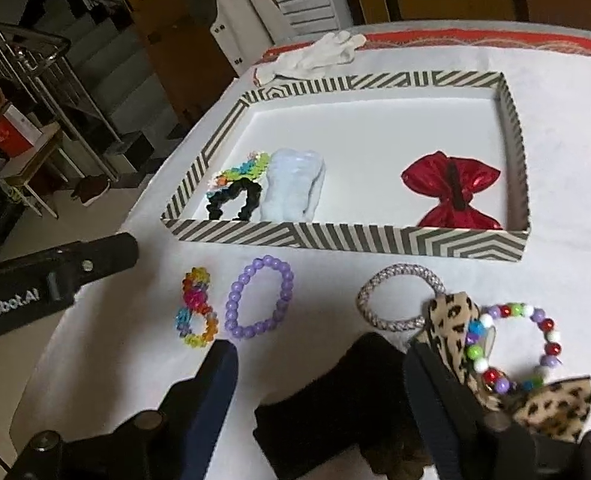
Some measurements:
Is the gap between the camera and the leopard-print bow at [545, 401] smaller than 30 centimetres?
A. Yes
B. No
A
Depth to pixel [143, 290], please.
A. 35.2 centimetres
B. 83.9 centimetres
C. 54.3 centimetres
A
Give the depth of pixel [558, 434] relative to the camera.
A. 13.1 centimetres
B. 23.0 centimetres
A
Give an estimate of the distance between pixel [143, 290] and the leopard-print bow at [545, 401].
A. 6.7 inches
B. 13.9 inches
B
